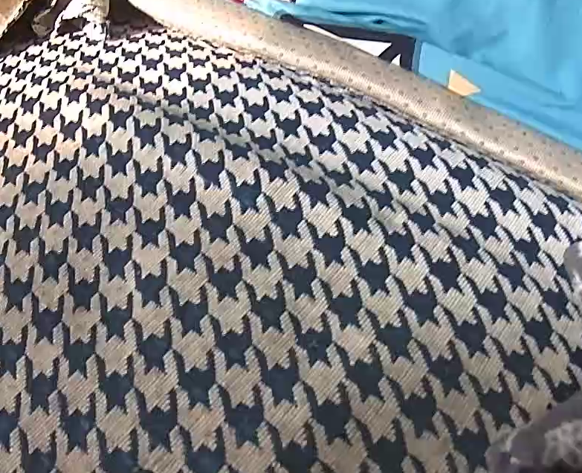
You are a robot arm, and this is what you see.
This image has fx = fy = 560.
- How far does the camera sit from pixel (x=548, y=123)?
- Looks like 31 centimetres.
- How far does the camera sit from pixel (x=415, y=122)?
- Looks like 33 centimetres.
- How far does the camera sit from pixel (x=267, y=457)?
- Looks like 18 centimetres.
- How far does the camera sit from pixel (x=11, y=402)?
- Looks like 19 centimetres.
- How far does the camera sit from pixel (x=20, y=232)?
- Looks like 26 centimetres.
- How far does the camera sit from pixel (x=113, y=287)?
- Looks like 24 centimetres.
